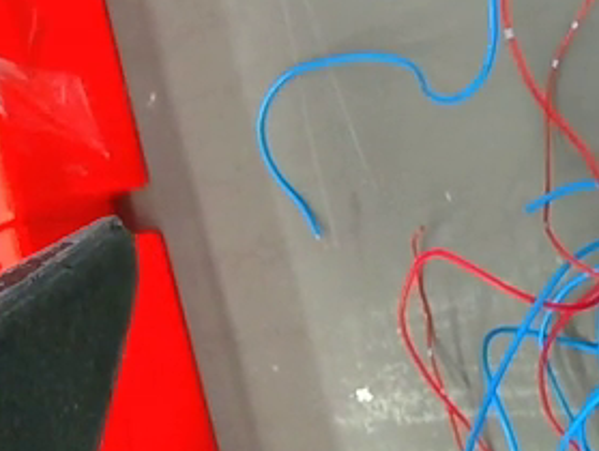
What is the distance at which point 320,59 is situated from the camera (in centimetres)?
31.2

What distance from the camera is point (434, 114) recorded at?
28.9 cm

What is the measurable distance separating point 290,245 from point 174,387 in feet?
0.245

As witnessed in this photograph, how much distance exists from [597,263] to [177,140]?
17.8 cm

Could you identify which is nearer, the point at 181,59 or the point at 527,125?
the point at 527,125

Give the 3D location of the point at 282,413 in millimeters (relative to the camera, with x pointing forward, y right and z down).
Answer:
(340, -6, 72)

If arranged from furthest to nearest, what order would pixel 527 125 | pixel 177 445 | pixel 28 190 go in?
pixel 177 445 → pixel 28 190 → pixel 527 125

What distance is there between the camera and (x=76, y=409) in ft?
0.417

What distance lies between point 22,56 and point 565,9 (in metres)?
0.197

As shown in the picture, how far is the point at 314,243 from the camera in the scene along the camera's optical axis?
323mm

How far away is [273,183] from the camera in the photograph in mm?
330

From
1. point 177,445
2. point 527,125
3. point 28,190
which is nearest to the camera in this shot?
point 527,125

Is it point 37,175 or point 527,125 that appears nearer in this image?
point 527,125

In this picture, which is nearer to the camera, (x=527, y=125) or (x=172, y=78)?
(x=527, y=125)

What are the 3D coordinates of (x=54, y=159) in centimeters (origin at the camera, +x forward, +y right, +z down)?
(32.3, -9.0, -2.5)

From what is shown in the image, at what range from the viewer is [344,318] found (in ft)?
1.047

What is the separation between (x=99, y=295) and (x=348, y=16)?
19.6 centimetres

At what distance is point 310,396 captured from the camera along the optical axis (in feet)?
1.086

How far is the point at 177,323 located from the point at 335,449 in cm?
8.4

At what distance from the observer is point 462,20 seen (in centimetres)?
27.9

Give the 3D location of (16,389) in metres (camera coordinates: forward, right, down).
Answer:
(0.108, -0.033, 0.019)

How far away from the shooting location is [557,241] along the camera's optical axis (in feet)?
0.883

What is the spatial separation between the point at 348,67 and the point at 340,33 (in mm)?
13
